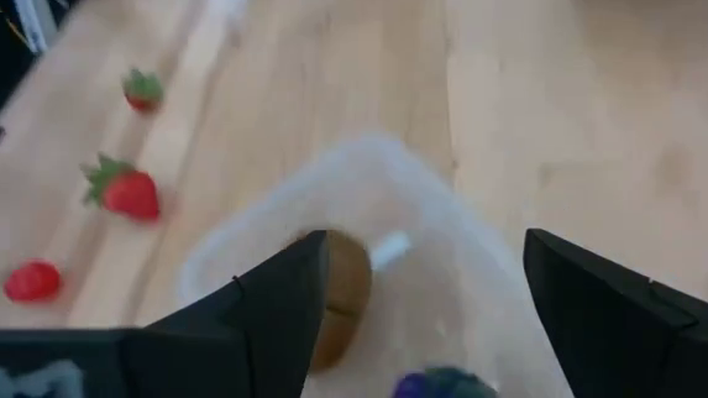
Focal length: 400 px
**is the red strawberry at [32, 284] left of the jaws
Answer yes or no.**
yes

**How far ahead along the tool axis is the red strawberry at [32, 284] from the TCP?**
It's 10.7 centimeters.

